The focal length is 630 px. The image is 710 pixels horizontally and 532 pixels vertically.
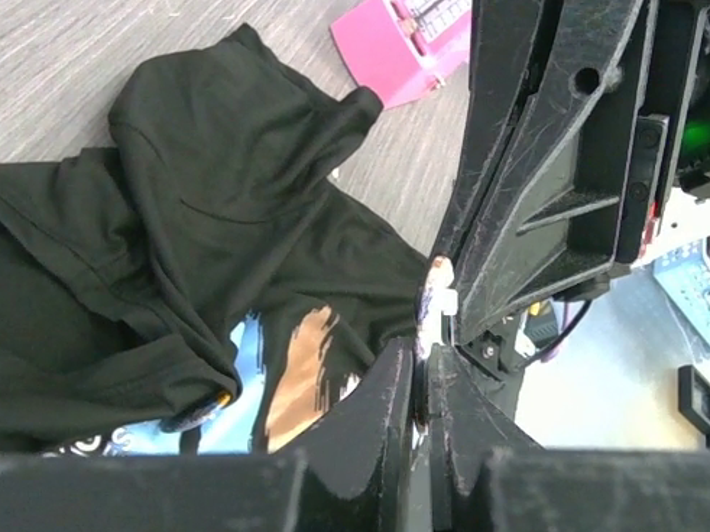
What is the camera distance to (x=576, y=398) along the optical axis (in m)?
0.639

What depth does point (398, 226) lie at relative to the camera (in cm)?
56.4

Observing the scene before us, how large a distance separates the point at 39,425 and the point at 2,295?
8.1 cm

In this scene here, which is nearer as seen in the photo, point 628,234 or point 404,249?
point 628,234

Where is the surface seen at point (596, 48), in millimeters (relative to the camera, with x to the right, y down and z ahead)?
(68, -61, 169)

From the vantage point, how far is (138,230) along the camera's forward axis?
1.276 feet

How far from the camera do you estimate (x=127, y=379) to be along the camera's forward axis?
332mm

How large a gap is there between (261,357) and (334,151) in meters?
0.185

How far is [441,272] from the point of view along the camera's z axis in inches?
6.34

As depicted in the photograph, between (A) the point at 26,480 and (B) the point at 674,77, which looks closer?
(A) the point at 26,480

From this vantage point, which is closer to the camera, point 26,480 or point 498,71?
point 26,480

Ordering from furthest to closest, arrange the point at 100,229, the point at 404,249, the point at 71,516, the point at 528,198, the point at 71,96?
the point at 404,249 → the point at 71,96 → the point at 100,229 → the point at 528,198 → the point at 71,516

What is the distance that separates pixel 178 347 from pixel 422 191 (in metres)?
0.328

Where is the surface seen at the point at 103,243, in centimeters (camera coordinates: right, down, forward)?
(-14.4, -1.3, 38.1)

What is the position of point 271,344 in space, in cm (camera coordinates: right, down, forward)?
(-5.3, 5.1, 41.4)

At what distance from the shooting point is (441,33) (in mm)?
556

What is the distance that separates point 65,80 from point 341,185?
21.4 centimetres

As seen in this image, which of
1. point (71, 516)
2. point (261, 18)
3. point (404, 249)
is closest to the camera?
point (71, 516)

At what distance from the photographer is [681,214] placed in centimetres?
46.3

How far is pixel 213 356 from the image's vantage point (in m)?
0.361

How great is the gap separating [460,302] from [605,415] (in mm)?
581

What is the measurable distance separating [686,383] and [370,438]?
837 mm

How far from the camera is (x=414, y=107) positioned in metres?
0.642
